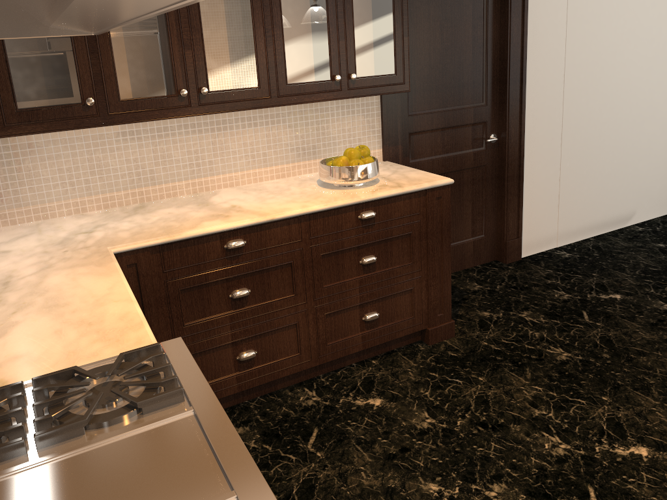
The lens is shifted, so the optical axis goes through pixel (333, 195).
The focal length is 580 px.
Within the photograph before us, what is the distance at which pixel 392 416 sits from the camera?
2.56m

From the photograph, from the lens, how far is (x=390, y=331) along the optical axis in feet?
9.85

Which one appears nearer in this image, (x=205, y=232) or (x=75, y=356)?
(x=75, y=356)

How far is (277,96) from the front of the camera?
2766mm

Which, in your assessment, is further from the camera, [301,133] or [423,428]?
[301,133]

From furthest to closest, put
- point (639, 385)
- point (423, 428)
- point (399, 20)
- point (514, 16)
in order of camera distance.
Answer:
point (514, 16) → point (399, 20) → point (639, 385) → point (423, 428)

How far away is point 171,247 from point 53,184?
2.44 feet

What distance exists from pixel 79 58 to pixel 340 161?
1240 millimetres

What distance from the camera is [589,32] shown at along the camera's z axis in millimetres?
4110

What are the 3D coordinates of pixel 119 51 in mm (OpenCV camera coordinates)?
(-894, -602, 2402)

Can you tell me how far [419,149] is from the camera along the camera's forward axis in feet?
12.2

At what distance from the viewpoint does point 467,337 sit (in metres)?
3.19

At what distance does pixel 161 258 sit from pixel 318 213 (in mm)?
721

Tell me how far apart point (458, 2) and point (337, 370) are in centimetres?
235

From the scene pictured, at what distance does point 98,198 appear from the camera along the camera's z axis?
276cm

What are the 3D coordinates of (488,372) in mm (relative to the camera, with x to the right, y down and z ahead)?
(770, 875, 2851)

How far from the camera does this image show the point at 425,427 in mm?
2476

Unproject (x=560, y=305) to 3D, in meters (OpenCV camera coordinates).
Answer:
(1.38, 0.66, 3.49)

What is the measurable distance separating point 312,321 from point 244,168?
2.95ft

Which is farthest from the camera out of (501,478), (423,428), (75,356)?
(423,428)

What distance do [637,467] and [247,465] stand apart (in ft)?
6.04

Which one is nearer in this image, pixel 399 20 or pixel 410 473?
pixel 410 473

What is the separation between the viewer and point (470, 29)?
3.72 metres
